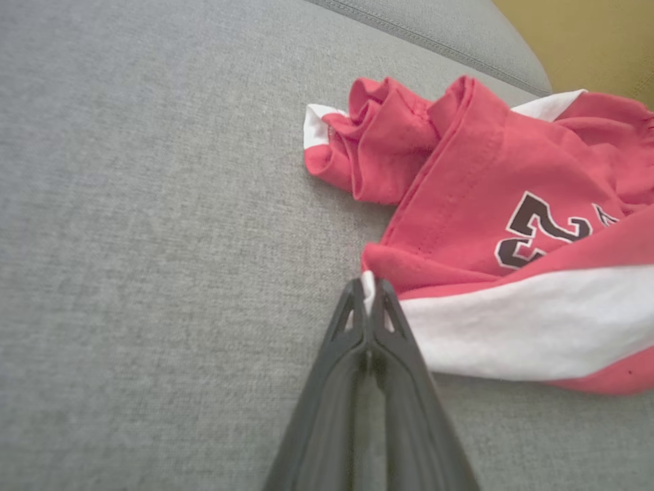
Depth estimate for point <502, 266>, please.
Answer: 4.5 inches
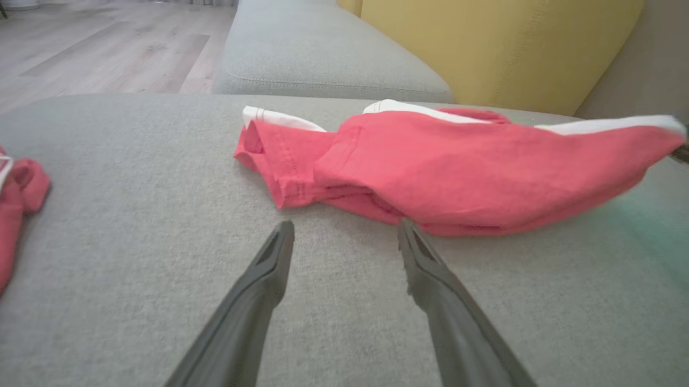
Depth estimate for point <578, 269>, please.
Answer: 7.7 inches
